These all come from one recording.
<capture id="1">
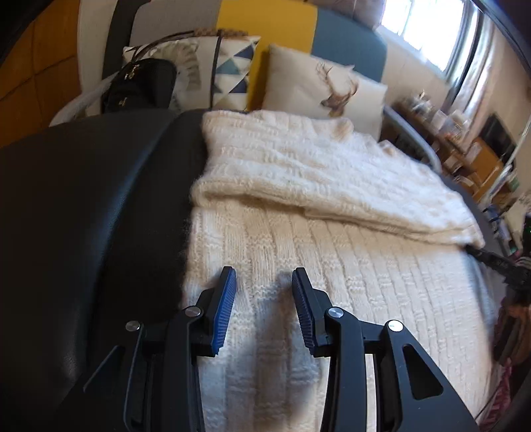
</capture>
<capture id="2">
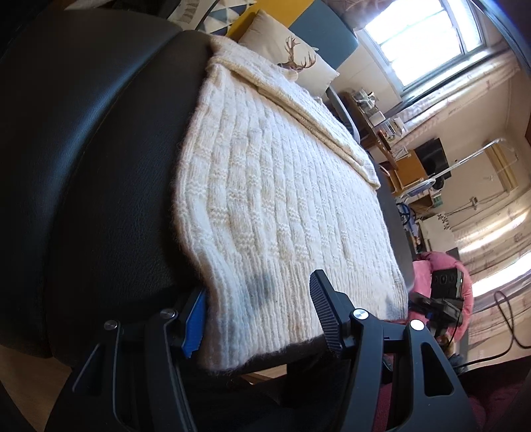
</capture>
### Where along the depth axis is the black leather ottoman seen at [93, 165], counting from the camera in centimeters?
From the viewpoint of this photo, the black leather ottoman seen at [93, 165] is 9.7 cm away.

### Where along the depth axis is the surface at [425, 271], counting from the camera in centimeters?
Judging by eye, the surface at [425, 271] is 116.1 cm from the camera.

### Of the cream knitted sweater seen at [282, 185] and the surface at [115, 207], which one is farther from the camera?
Given the surface at [115, 207] and the cream knitted sweater seen at [282, 185], the farther one from the lens is the cream knitted sweater seen at [282, 185].

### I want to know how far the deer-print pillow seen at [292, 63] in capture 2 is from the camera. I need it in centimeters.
Measured from the camera, the deer-print pillow seen at [292, 63] in capture 2 is 66.3 cm away.

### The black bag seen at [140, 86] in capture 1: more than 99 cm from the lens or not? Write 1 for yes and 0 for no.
0

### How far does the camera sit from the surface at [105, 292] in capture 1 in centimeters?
From the lens, the surface at [105, 292] in capture 1 is about 10.2 cm away.

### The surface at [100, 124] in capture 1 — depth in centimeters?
The distance between the lens and the surface at [100, 124] in capture 1 is 22.1 cm.

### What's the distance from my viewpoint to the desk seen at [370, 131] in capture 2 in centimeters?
The desk seen at [370, 131] in capture 2 sits 104.6 cm from the camera.

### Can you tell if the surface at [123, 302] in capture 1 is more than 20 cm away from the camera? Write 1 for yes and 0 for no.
0

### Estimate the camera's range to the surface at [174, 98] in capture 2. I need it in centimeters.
The surface at [174, 98] in capture 2 is at a depth of 16.1 cm.

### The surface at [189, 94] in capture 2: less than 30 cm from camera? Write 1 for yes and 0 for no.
1

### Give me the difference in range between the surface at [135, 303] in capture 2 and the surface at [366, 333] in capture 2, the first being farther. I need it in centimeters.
The extra depth of the surface at [135, 303] in capture 2 over the surface at [366, 333] in capture 2 is 2.4 cm.

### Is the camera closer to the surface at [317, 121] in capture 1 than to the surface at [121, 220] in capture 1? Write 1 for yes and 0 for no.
0

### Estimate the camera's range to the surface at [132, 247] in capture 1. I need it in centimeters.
The distance from the camera to the surface at [132, 247] in capture 1 comes out to 12.5 cm.

